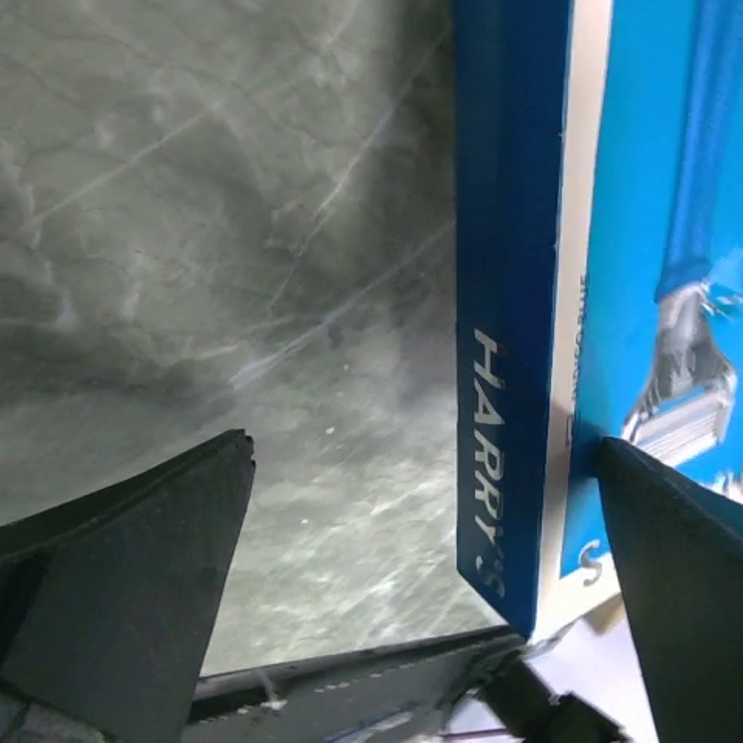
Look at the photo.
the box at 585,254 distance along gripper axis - 0.011 metres
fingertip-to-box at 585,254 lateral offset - 0.032 metres right
